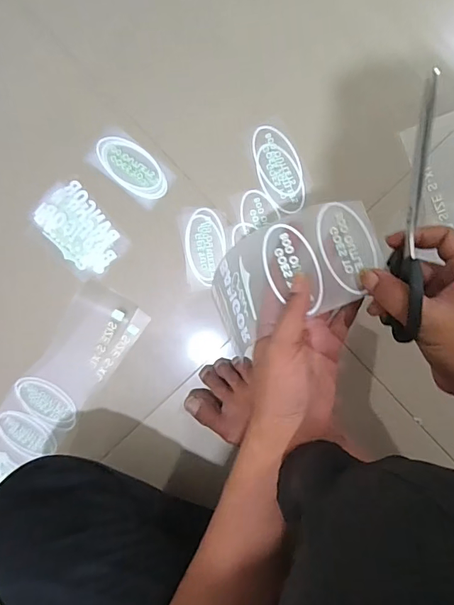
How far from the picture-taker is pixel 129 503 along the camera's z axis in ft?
1.43

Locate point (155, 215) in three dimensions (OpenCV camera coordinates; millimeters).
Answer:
(-83, -101, 519)

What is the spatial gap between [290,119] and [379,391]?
33.3 cm

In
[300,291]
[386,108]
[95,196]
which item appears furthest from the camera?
[95,196]

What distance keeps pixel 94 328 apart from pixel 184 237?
0.509 feet

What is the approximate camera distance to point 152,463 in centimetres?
55.8

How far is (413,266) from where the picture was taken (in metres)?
0.35

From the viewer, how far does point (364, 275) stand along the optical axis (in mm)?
370

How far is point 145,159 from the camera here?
0.51 m

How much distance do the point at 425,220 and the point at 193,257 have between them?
0.27 m

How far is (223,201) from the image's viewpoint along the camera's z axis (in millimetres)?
512

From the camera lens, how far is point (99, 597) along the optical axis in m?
0.40

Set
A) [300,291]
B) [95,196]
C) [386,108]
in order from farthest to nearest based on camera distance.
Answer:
1. [95,196]
2. [386,108]
3. [300,291]

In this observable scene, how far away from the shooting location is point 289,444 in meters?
0.36

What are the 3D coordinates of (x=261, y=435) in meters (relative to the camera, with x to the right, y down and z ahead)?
(0.028, 0.109, 0.357)

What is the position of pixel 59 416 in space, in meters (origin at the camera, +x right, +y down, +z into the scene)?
(-0.209, 0.143, 0.555)

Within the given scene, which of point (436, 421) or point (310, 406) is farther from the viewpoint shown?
point (436, 421)

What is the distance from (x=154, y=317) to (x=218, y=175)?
0.603 ft

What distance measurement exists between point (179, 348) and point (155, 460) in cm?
15.1

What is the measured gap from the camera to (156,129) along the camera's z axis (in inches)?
20.19

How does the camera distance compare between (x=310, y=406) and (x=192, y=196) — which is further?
(x=192, y=196)

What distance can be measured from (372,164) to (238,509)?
1.264 ft
